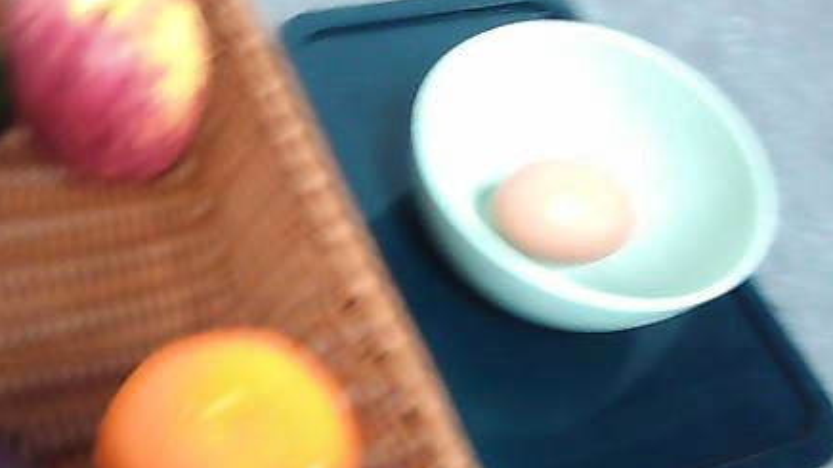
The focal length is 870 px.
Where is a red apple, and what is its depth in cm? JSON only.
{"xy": [106, 41], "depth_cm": 29.1}
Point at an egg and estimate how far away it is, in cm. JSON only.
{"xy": [560, 209], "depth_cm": 36.5}
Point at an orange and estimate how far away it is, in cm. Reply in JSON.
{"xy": [228, 447], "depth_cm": 23.8}
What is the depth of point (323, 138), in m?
0.389
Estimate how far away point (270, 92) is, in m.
0.319
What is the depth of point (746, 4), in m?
0.486
